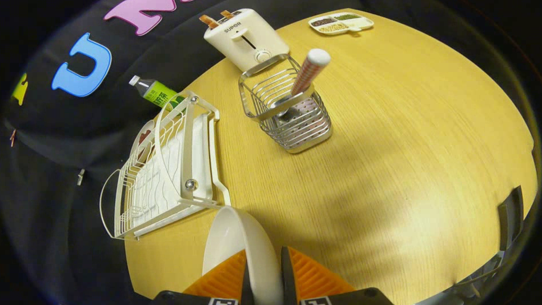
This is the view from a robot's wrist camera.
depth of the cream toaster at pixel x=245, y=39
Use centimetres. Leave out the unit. 29.3
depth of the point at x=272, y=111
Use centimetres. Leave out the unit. 15.1
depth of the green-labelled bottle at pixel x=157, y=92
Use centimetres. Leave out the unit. 39.6
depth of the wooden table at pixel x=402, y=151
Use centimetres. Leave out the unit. 16.9
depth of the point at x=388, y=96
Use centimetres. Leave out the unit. 20.5
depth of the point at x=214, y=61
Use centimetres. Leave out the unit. 61.1
